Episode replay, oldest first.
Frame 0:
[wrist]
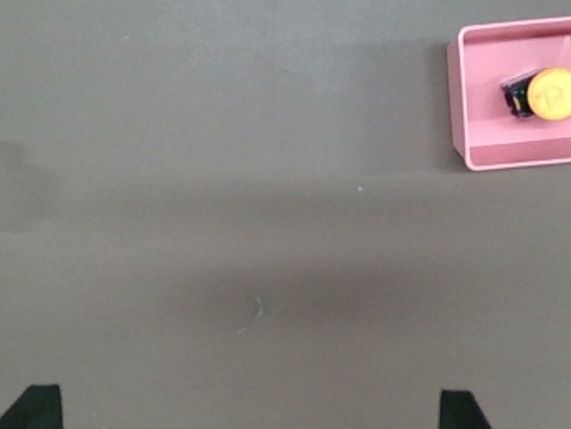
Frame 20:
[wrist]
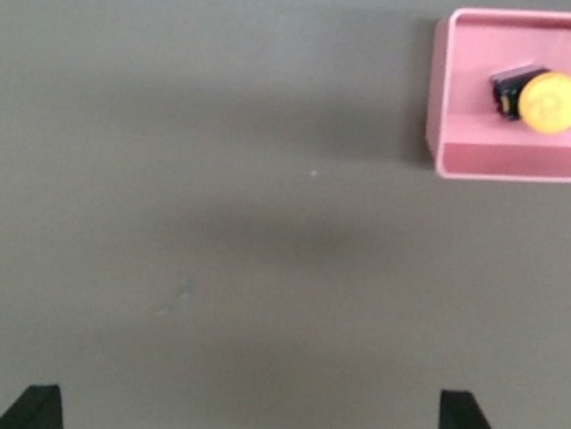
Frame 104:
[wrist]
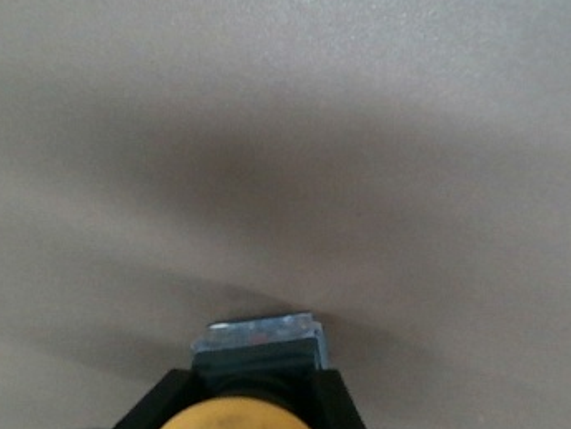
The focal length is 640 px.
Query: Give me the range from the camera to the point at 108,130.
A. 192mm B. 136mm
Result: A
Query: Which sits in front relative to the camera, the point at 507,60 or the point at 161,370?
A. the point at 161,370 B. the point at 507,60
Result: B
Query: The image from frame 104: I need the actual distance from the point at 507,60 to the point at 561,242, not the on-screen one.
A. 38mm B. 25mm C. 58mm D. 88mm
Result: C
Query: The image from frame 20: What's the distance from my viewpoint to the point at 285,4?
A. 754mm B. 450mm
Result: B
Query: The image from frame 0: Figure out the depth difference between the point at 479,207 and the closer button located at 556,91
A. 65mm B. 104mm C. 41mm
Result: B
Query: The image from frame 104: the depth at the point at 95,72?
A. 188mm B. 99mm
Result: A
